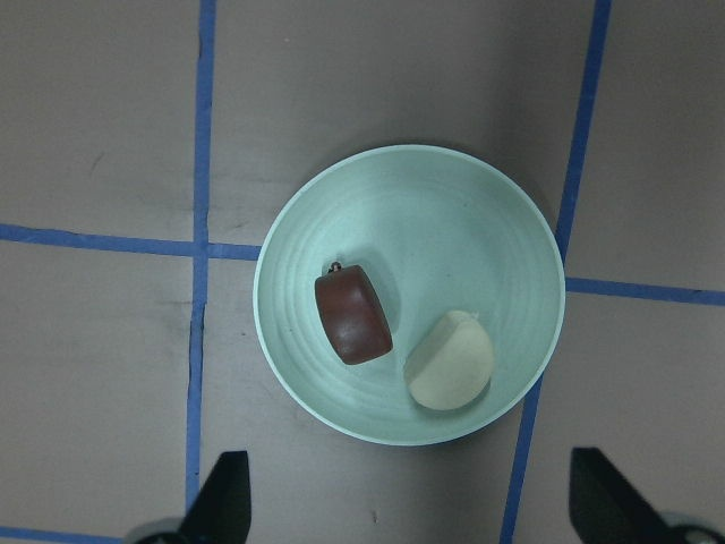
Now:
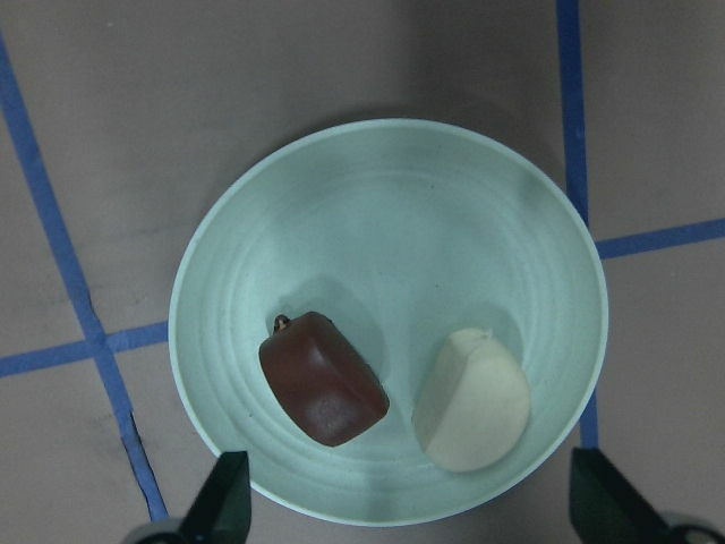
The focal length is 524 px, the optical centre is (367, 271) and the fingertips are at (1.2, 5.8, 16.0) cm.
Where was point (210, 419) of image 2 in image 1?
[264, 321]
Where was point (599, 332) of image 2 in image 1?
[552, 338]
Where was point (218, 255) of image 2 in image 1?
[308, 208]
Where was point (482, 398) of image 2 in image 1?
[460, 355]
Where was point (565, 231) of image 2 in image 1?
[547, 261]
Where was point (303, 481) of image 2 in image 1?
[312, 389]
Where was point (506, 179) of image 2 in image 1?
[516, 214]
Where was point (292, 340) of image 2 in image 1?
[342, 279]
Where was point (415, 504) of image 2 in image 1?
[387, 431]
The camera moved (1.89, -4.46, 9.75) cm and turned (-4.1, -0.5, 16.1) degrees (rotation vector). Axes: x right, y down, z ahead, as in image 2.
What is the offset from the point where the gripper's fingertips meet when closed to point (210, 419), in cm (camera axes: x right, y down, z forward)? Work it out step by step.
In image 1: (264, 321)
Lens distortion: small
With the camera's turn undone = (264, 321) rotated by (4.1, 0.5, -16.1) degrees = (282, 310)
Parallax in y = 310 − 419 = -109 px
Pixels from centre = 310 − 271 = 39 px
Depth = (focal length × move down − pixels from centre × move ahead) ÷ parallax = (524 × (-4.46) − 39 × 9.75) ÷ (-109) = (-2337.04 − 380.25) ÷ (-109) = -2717.29 ÷ (-109) = 24.9 cm
Right of the camera = (x − centre x) × depth ÷ focal length = (210 − 367) × 24.9 ÷ 524 = -7.5 cm
Down from the camera = (y − centre y) × depth ÷ focal length = (419 − 271) × 24.9 ÷ 524 = 7.0 cm
From the fingertips = (right, down, depth) − fingertips = (-7.5, 7.0, 24.9) − (1.2, 5.8, 16.0) = (-8.7, 1.2, 8.9) cm
Between the fingers? no
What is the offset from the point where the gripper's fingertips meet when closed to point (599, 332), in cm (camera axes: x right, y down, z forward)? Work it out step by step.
In image 1: (552, 338)
Lens distortion: small
With the camera's turn undone = (552, 338) rotated by (4.1, 0.5, -16.1) degrees = (563, 246)
Parallax in y = 246 − 332 = -86 px
Pixels from centre = 246 − 271 = -25 px
Depth = (focal length × move down − pixels from centre × move ahead) ÷ parallax = (524 × (-4.46) − (-25) × 9.75) ÷ (-86) = (-2337.04 − (-243.75)) ÷ (-86) = -2093.29 ÷ (-86) = 24.3 cm
Right of the camera = (x − centre x) × depth ÷ focal length = (599 − 367) × 24.3 ÷ 524 = 10.8 cm
Down from the camera = (y − centre y) × depth ÷ focal length = (332 − 271) × 24.3 ÷ 524 = 2.8 cm
From the fingertips = (right, down, depth) − fingertips = (10.8, 2.8, 24.3) − (1.2, 5.8, 16.0) = (9.6, -3.0, 8.3) cm
Between the fingers? no
